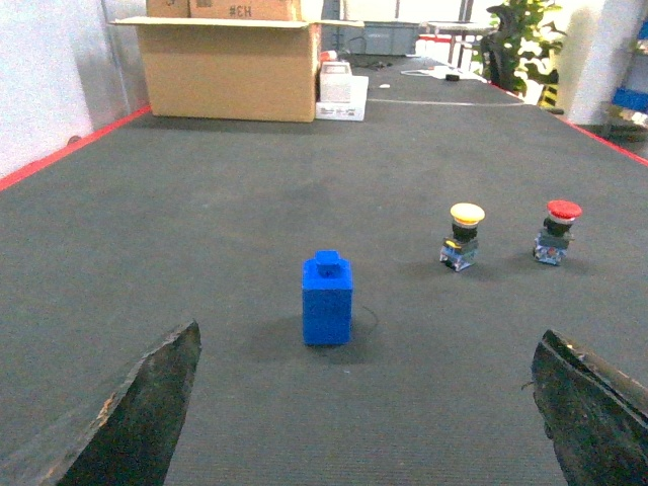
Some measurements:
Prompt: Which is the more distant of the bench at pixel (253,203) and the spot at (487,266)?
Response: bench at pixel (253,203)

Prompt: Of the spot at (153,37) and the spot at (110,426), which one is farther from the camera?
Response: spot at (153,37)

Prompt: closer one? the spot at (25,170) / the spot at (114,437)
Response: spot at (114,437)

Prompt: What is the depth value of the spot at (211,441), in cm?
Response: 31.2

